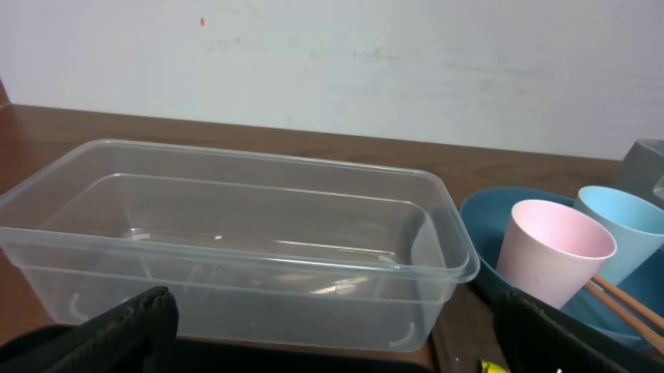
Prompt: gripper has to go left to reach the bowl located at [488, 205]?
Response: No

Prompt: what's the forward distance to the bowl located at [488, 205] from the fingertips along the gripper's pointing direction
Report lengths in millimetres.
Response: 270

